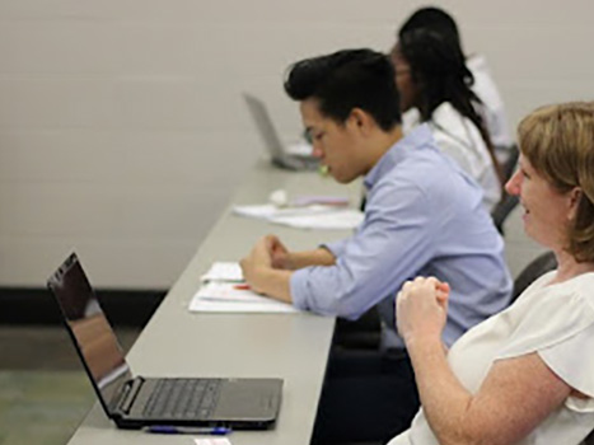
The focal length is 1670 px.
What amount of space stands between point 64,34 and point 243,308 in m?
3.04

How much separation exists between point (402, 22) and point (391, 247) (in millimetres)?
2870

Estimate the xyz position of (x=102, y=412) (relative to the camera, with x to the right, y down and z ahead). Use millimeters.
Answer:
(-322, 315, 2780)

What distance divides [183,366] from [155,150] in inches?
135

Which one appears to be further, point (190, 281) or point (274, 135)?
point (274, 135)

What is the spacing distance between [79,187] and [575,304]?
439 centimetres

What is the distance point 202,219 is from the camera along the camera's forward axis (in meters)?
6.56

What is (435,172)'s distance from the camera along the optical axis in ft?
11.8

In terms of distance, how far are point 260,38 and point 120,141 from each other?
68cm

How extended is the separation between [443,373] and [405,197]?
112cm

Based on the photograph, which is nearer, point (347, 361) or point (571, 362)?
point (571, 362)

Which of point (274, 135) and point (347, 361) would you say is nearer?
point (347, 361)

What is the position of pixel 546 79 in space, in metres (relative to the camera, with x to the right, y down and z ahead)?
(0.94, -0.54, 6.28)

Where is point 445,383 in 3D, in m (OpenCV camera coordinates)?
(0.22, 0.24, 2.44)

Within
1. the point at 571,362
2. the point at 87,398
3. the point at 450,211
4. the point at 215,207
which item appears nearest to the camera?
the point at 571,362

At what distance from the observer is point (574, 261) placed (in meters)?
2.46

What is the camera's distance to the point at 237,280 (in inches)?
154

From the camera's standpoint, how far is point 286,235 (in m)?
4.69

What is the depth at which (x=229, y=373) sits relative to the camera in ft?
10.1

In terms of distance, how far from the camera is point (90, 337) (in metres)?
2.76

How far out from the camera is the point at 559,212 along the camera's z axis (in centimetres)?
243

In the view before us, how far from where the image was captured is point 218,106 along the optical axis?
21.0 feet

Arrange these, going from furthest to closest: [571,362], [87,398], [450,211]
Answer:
1. [87,398]
2. [450,211]
3. [571,362]
